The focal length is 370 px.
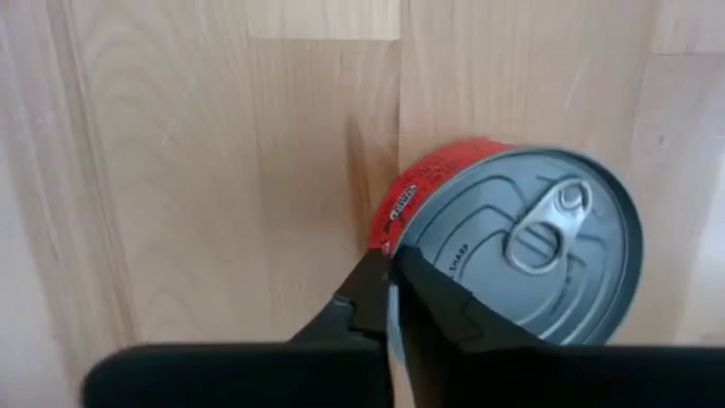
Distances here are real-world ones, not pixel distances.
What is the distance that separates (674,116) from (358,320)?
0.143 m

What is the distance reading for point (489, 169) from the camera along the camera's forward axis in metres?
0.115

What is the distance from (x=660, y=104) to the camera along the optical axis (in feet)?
0.428

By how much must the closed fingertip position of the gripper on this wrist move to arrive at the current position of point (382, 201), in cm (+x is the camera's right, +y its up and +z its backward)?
(-0.3, 2.0, -1.6)

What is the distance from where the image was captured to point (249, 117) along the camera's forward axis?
0.364 feet

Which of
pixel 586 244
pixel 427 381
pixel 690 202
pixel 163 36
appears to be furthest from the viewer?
pixel 690 202

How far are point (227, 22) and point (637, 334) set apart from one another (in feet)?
0.665

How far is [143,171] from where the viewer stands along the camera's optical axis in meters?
0.111

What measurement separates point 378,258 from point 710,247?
15.3 centimetres

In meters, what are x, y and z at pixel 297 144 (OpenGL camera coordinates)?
(-0.019, 0.019, -0.116)

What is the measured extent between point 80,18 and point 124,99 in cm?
2.2

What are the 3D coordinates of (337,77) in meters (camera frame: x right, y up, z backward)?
(-0.007, 0.038, -0.111)

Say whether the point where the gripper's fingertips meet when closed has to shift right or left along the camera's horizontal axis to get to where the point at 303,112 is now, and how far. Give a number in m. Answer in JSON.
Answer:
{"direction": "left", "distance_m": 0.028}

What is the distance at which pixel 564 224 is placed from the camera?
118mm

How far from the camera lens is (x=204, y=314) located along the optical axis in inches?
5.08

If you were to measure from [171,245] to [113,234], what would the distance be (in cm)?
1.7

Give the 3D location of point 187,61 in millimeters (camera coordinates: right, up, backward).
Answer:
(-49, 41, -104)

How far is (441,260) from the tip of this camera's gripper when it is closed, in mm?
17

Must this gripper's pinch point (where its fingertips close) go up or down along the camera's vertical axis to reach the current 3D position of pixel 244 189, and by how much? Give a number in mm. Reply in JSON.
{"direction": "up", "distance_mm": 23}

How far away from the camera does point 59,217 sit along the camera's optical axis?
11.1cm

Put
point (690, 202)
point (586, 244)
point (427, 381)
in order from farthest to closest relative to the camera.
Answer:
1. point (690, 202)
2. point (586, 244)
3. point (427, 381)

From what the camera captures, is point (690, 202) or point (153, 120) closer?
point (153, 120)

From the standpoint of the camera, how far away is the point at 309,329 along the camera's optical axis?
6.2cm

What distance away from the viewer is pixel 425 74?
11.5cm

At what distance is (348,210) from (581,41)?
0.095 metres

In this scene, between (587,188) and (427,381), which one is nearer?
(427,381)
